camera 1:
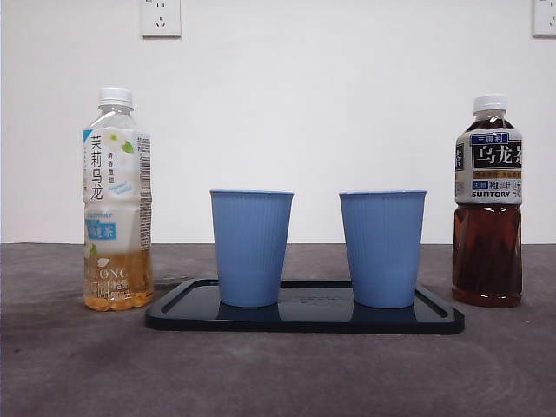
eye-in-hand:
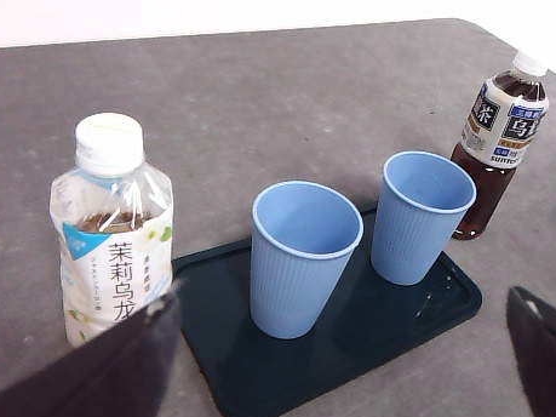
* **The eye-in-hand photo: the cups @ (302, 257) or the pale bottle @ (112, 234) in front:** the pale bottle
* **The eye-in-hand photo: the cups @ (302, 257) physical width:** 7 centimetres
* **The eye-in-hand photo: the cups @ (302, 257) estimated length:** 12 centimetres
